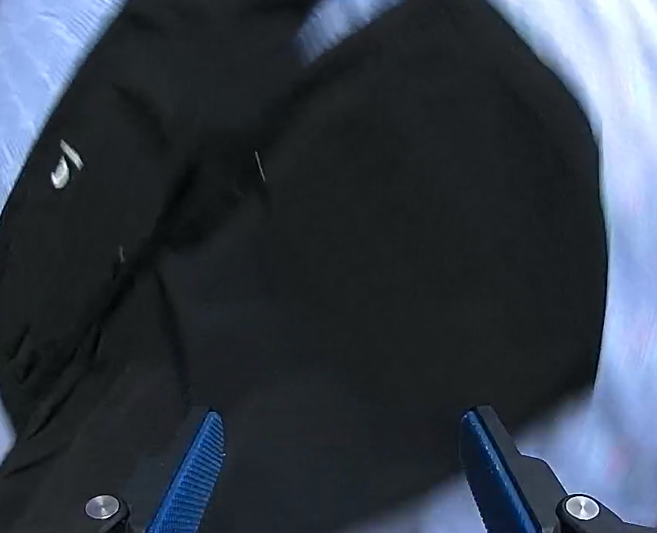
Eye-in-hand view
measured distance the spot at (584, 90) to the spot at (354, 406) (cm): 21
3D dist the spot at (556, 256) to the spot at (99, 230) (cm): 32
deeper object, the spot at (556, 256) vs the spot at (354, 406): spot at (354, 406)
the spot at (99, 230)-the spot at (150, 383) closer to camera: spot at (150, 383)
